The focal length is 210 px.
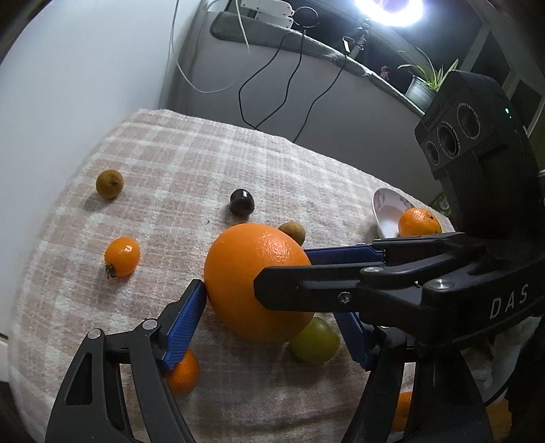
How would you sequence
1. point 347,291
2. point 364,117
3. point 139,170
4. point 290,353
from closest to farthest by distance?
point 347,291 → point 290,353 → point 139,170 → point 364,117

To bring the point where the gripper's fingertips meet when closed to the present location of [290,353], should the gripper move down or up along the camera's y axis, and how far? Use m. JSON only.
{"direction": "down", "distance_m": 0.055}

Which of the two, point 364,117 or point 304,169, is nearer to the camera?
point 304,169

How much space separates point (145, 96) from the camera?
0.947 ft

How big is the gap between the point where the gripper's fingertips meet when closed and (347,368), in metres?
0.101

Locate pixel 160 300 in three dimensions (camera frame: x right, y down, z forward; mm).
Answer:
(-72, 49, 120)

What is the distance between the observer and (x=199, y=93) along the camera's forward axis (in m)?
0.457

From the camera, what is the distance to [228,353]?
11.5 cm

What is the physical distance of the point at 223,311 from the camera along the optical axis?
101 millimetres

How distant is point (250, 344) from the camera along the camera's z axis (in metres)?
0.124

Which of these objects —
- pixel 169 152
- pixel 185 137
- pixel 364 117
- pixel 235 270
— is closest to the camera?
pixel 235 270

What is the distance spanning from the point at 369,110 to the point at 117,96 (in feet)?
2.062

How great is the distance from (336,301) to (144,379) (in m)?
0.071

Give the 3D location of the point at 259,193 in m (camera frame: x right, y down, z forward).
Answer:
(-0.009, -0.035, 0.220)

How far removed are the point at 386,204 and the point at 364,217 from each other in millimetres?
49

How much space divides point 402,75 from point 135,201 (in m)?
1.516

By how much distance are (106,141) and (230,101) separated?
1.252ft

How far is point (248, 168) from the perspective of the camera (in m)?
0.237

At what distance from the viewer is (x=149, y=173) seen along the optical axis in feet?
0.593

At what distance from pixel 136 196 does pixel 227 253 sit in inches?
4.68

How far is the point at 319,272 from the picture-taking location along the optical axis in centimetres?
7.5

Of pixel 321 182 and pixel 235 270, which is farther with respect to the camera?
pixel 321 182

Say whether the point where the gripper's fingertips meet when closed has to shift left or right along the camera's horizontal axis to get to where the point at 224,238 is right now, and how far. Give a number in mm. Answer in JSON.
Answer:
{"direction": "left", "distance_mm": 24}

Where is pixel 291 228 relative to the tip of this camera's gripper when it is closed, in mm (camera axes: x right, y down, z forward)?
(19, -33, 45)

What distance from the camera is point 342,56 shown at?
38.5cm

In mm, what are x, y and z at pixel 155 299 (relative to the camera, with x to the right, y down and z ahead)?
(-75, 48, 118)

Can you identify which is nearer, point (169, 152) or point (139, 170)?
point (139, 170)
